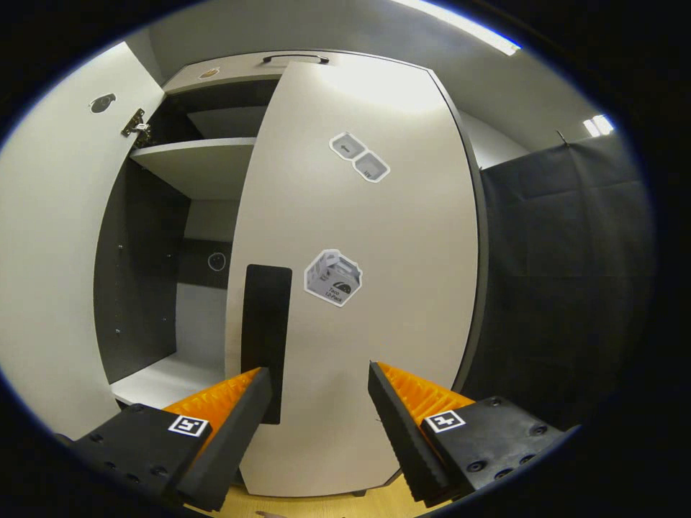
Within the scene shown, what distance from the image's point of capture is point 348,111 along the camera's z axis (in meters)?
0.21

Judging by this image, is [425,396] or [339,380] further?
[339,380]

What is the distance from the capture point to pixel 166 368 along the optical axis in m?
0.31

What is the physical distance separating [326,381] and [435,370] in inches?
4.58

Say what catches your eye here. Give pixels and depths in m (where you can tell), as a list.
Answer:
- white shelf (196, 162): 0.278 m
- black handle (266, 331)

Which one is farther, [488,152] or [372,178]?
[488,152]

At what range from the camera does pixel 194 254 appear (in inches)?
16.97

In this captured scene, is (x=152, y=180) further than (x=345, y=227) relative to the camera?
Yes

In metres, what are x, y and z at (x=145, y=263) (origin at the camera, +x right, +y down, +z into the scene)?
(-0.363, 0.007, 0.301)

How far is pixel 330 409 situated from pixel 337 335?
0.292 feet

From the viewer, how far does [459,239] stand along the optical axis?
221mm

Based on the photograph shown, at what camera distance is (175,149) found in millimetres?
230

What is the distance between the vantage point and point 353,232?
0.19 metres

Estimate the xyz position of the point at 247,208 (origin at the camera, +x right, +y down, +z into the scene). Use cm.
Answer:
(-8.2, -4.9, 17.8)

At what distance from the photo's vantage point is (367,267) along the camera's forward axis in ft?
0.64

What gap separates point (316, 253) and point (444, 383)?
213 millimetres

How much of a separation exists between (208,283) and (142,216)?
0.730ft

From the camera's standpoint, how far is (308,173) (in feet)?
0.63
